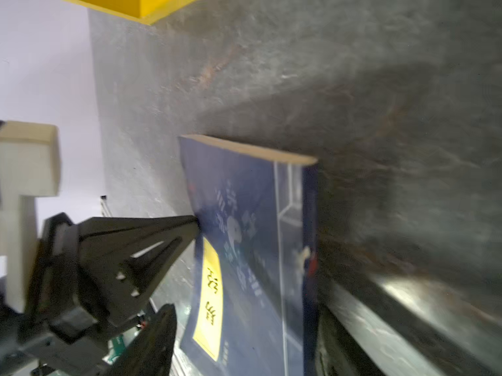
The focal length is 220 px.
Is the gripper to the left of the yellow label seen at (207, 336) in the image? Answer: No
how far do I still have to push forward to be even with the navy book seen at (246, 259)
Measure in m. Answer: 0.041 m
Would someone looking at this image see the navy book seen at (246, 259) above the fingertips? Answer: Yes
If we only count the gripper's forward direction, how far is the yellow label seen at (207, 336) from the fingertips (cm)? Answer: 6.4 cm
